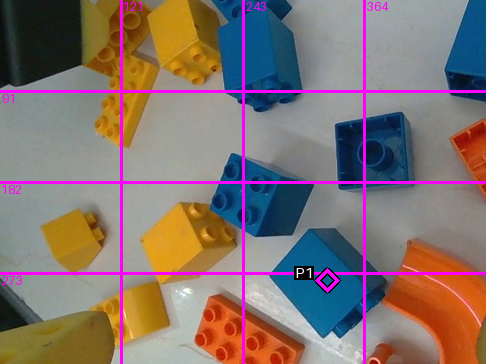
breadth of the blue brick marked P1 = 5 cm
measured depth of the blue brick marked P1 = 16 cm
